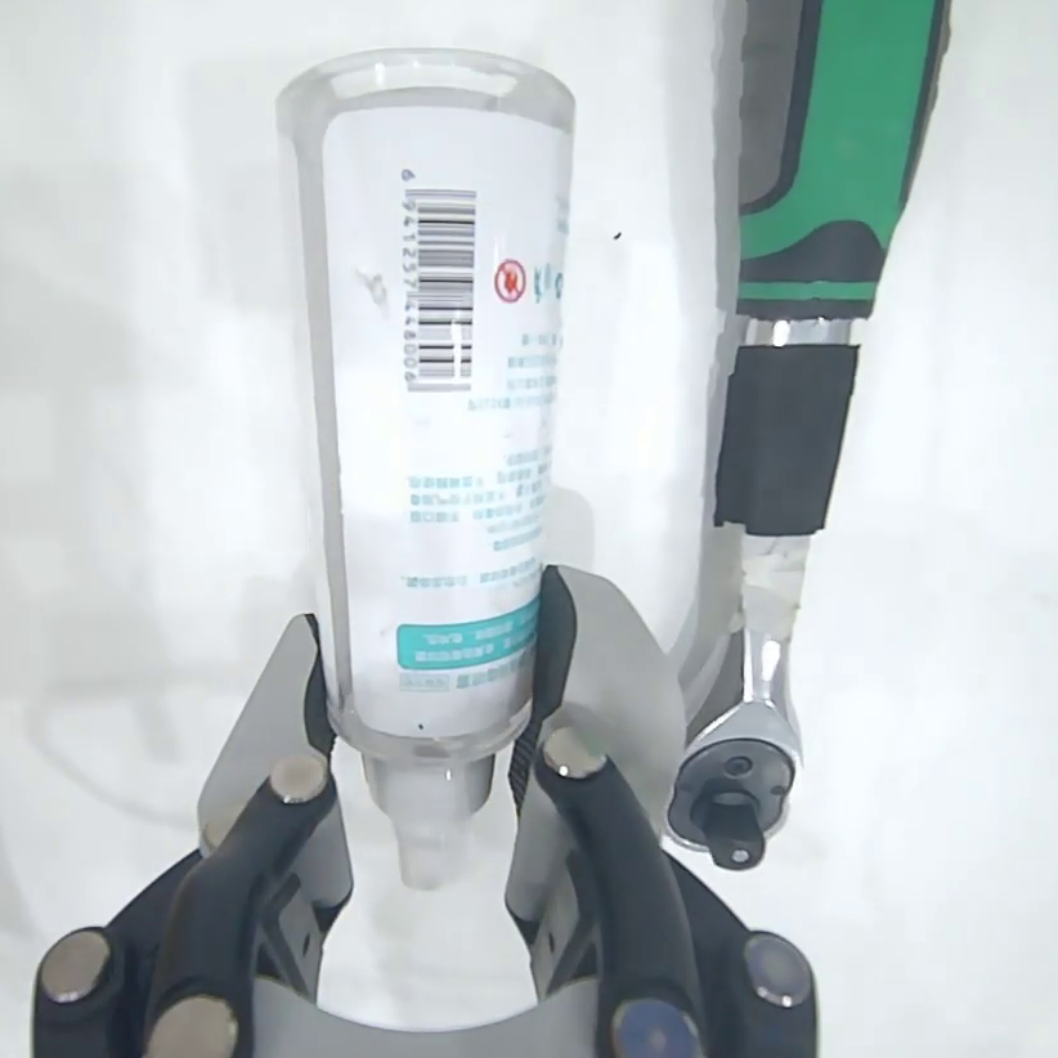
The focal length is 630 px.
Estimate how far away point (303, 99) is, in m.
0.070
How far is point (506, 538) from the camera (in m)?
0.093
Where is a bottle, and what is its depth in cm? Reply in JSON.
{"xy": [424, 165], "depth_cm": 6.8}
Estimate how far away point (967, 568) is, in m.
0.131
